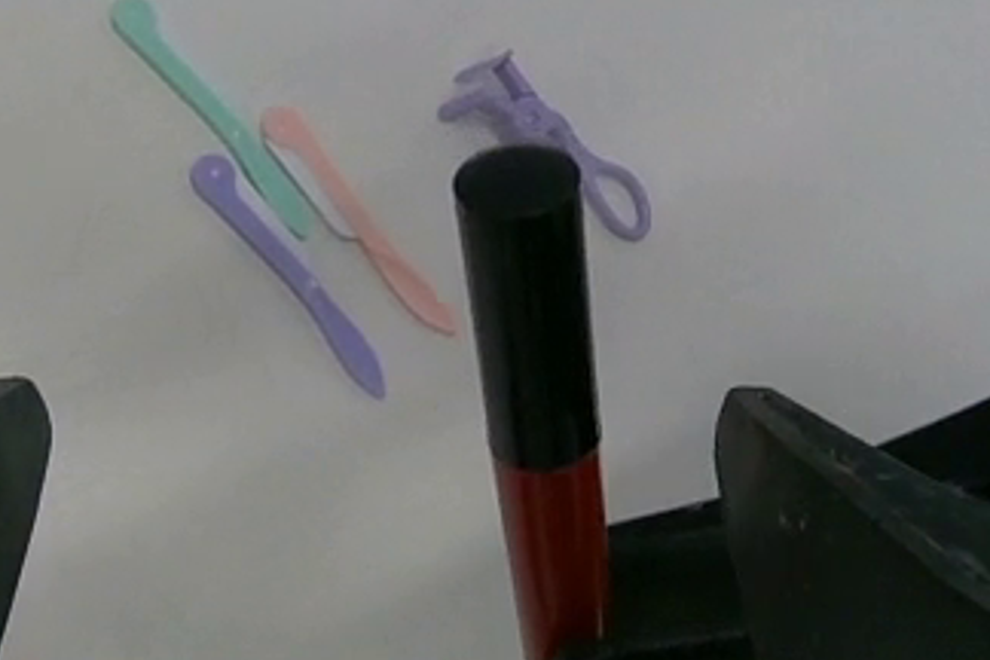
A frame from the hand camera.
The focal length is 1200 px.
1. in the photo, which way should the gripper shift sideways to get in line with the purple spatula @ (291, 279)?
Left
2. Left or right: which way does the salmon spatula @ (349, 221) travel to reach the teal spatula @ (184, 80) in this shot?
Left
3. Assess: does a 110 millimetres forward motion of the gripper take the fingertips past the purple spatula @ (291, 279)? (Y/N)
N
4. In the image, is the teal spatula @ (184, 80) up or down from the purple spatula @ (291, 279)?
Up
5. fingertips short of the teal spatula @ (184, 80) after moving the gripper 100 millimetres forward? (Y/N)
Y
